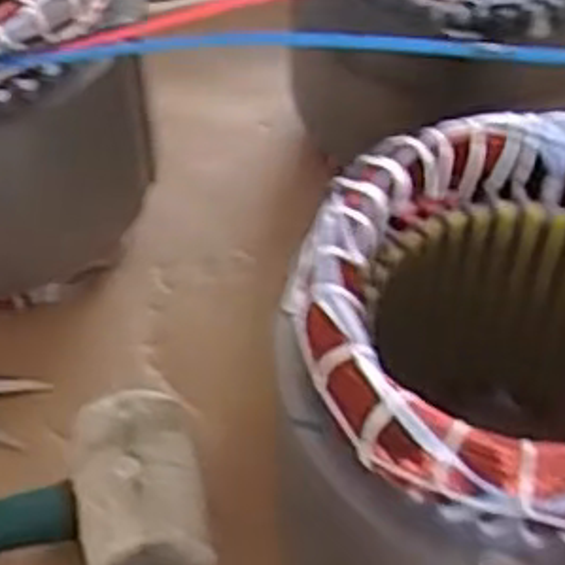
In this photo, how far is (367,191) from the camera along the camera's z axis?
0.339 meters

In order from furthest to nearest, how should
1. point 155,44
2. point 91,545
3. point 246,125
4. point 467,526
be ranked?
point 246,125, point 91,545, point 155,44, point 467,526

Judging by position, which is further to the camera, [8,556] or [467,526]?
[8,556]

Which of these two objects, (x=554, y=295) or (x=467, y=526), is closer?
(x=467, y=526)

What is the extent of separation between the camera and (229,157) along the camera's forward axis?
0.560 metres

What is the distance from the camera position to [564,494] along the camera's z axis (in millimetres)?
283

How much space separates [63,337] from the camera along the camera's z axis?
19.37 inches

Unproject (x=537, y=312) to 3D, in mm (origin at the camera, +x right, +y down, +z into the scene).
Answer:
(95, 11, 410)

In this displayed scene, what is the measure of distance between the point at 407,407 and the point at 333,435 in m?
0.036

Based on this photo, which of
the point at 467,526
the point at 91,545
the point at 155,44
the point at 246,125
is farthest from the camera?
the point at 246,125

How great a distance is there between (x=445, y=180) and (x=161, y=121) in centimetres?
24.4

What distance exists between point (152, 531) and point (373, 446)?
12.3 cm

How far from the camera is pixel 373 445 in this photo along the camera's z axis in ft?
0.995

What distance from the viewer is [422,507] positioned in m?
0.312

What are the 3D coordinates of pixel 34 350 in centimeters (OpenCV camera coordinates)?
(-11.0, 3.0, 48.6)

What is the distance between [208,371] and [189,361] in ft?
0.038

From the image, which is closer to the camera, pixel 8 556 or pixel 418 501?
pixel 418 501

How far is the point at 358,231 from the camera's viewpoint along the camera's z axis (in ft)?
1.096

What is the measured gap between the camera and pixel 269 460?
1.487 ft

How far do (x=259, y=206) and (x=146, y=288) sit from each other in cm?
7.2

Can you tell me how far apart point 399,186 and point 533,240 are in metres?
0.064

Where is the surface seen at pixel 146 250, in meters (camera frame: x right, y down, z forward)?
(-0.065, -0.015, 0.521)

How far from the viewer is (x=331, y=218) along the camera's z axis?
0.334 meters
